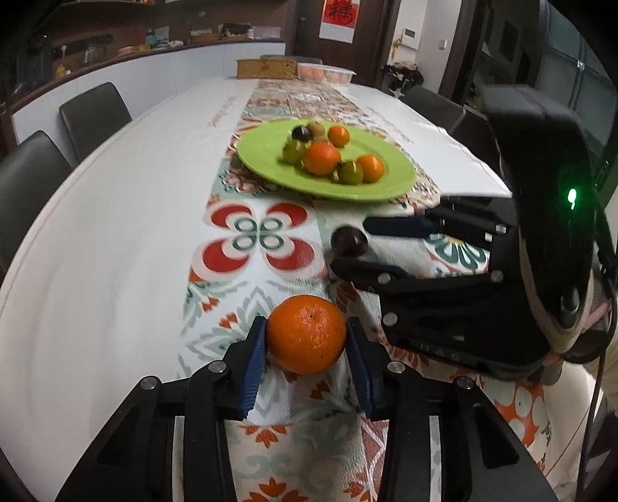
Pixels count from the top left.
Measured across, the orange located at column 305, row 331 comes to four centimetres.
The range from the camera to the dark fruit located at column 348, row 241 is sixteen centimetres.
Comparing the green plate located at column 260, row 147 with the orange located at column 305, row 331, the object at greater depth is the green plate.
